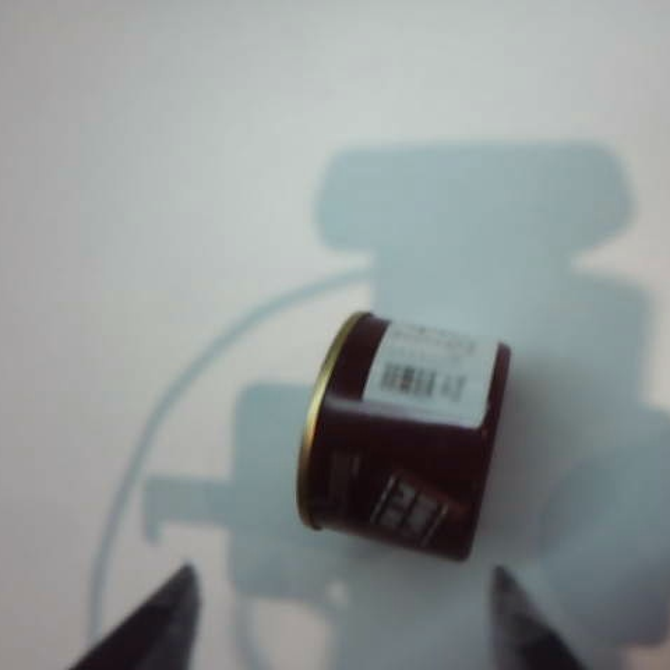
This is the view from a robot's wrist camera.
Input: Do you know how wide the can at (402,415) is?
Output: about 3.7 centimetres
Input: How far is the can at (402,415) from where the picture was taken?
Output: about 12.5 centimetres
